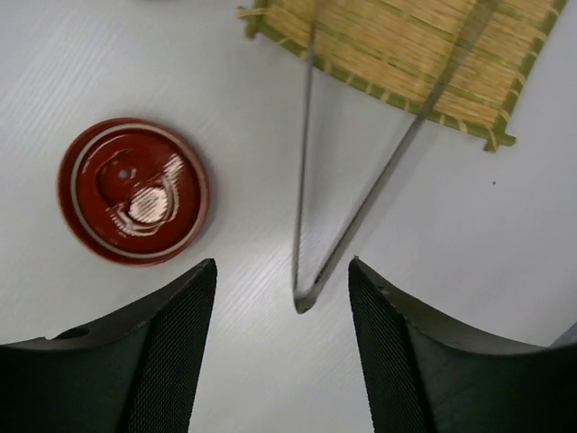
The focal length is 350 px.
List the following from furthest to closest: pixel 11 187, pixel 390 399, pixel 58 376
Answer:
pixel 11 187 → pixel 390 399 → pixel 58 376

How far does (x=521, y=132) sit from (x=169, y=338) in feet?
1.024

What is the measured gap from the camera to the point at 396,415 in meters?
0.090

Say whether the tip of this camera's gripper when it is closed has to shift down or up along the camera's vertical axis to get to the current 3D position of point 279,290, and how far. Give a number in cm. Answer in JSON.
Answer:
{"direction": "down", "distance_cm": 4.1}

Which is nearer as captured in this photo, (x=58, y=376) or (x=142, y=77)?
(x=58, y=376)

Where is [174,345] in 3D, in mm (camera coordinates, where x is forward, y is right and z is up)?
(98, -32, -35)

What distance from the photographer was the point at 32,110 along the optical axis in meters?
0.277

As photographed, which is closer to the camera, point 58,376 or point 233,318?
point 58,376

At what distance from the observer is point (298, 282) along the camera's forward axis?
0.307 meters

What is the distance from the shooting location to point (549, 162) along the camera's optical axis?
0.291 metres

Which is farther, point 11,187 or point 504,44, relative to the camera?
point 11,187

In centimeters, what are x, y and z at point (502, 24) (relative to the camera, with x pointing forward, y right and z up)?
(26.6, 16.3, 14.8)

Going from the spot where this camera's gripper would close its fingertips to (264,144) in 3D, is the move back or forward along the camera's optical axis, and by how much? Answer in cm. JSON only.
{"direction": "forward", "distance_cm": 13.6}

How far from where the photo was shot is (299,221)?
29.7cm

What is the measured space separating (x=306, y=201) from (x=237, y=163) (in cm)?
6.5

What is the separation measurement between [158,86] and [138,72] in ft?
0.059

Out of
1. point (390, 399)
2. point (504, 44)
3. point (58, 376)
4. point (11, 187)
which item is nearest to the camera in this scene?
point (58, 376)

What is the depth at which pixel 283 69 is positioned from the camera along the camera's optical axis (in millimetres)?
275

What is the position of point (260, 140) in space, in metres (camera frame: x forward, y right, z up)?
(0.285, -0.023, 0.064)

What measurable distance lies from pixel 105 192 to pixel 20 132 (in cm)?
8.3

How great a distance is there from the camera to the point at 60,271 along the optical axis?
30.2 cm

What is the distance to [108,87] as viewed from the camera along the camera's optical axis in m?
0.275

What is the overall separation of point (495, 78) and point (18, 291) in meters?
0.432

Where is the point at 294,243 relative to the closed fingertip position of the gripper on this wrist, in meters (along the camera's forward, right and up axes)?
(0.152, 0.009, 0.000)

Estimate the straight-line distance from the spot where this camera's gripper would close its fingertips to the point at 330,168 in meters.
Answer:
0.158

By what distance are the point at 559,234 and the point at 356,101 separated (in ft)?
0.695

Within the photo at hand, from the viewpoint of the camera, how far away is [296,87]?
0.910 feet
